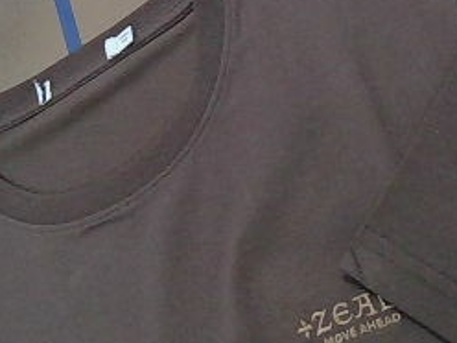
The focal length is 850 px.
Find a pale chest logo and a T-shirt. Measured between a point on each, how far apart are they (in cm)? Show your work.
Pale chest logo: pixel (356, 318), depth ≈ 36.6 cm
T-shirt: pixel (323, 273), depth ≈ 37.9 cm
Gap in the image plane ≈ 2.1 cm
Depth gap = 37.9 - 36.6 = 1.3 cm
Distance = √(gap in the image plane² + depth gap²) = √(2.1² + 1.3²) = 2.5 cm
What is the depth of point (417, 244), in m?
0.36
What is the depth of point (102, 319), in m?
0.43
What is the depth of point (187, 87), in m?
0.44
